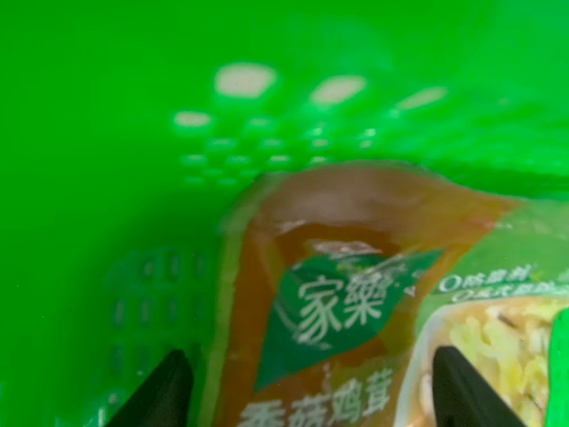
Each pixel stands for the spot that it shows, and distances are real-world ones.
- spatial distance pixel x=206, y=379 to pixel x=227, y=372: 0.6 cm.
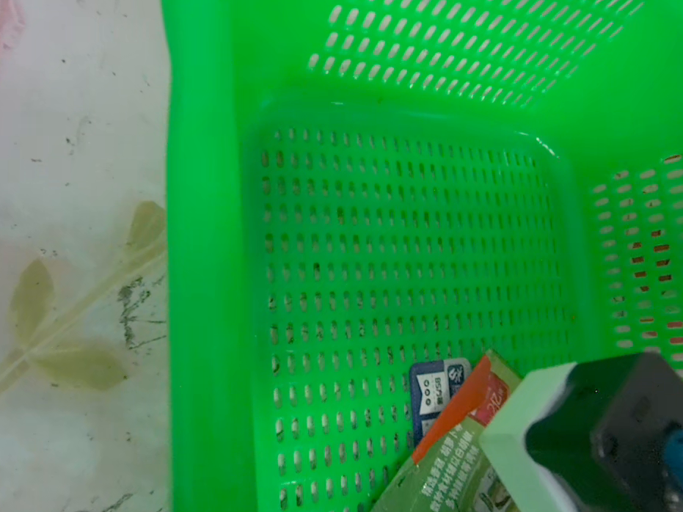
- spatial distance pixel x=249, y=477 to pixel x=384, y=108: 18.1 cm.
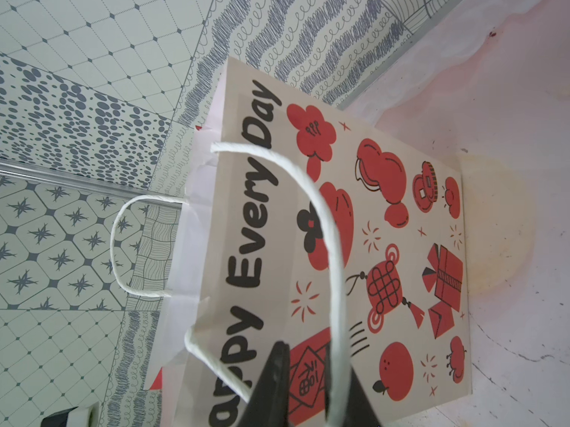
- spatial distance pixel x=11, y=150 to pixel x=437, y=243: 95.7 cm.
